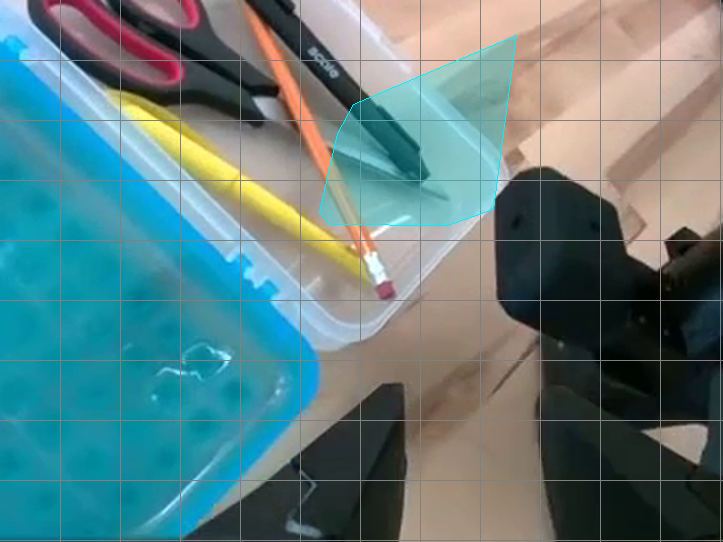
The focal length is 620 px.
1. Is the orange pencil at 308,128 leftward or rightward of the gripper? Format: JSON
{"answer": "left"}
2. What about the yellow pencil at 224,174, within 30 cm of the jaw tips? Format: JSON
{"answer": true}
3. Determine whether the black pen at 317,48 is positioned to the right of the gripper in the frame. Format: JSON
{"answer": false}
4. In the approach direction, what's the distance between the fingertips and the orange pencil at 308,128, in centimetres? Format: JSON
{"answer_cm": 21.1}
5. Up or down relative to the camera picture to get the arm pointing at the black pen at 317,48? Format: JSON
{"answer": "up"}
